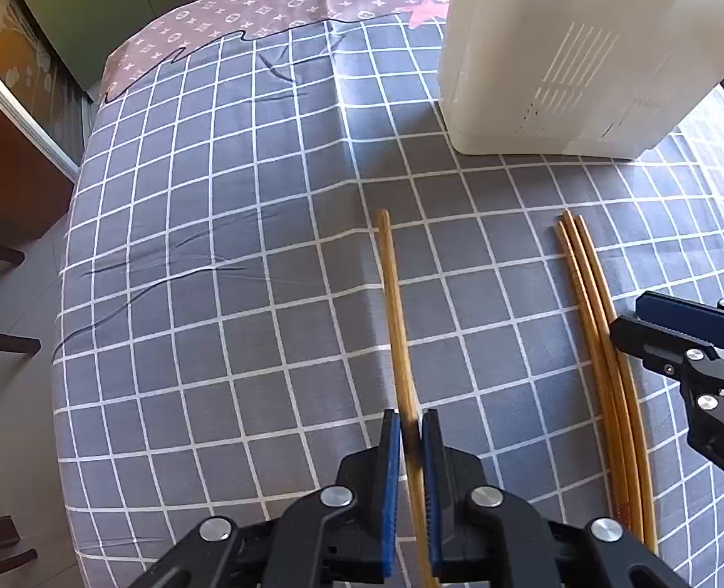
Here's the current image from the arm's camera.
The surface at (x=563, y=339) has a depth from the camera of 161 millimetres.
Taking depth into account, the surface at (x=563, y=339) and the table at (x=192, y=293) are 178 millimetres apart.
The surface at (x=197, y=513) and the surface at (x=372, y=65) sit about 266 millimetres from each other.
